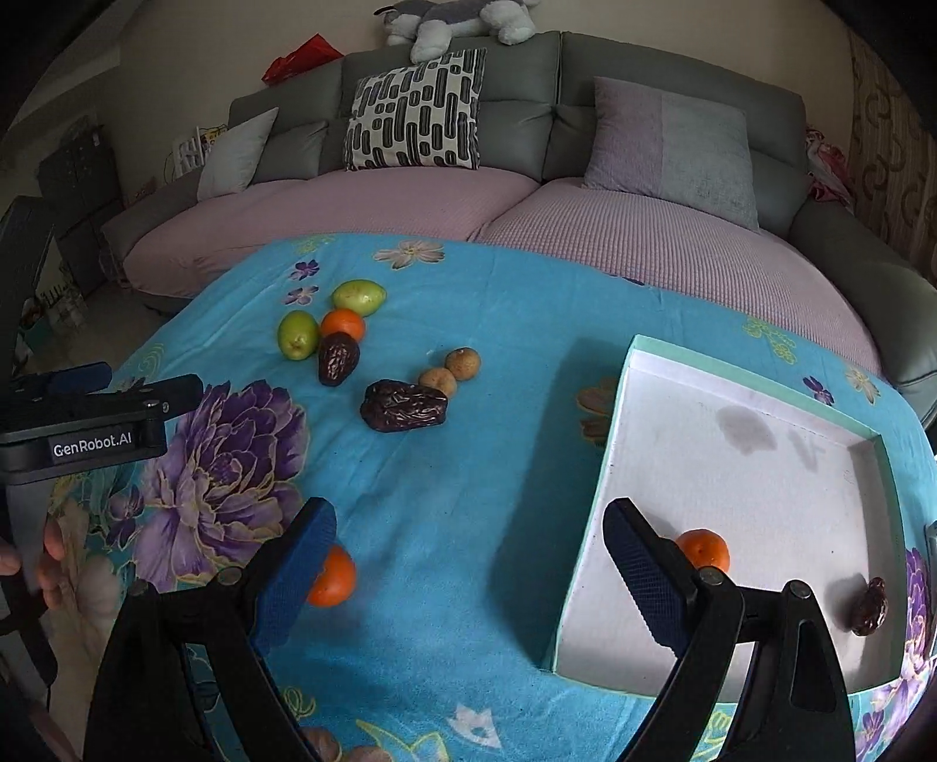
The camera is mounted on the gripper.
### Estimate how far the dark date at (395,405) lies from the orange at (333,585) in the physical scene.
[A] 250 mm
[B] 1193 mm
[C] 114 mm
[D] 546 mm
C

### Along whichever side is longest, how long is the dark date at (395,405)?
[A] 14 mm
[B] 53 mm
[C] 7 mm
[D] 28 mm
B

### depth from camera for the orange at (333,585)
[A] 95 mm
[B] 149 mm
B

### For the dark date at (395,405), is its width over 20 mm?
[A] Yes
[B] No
A

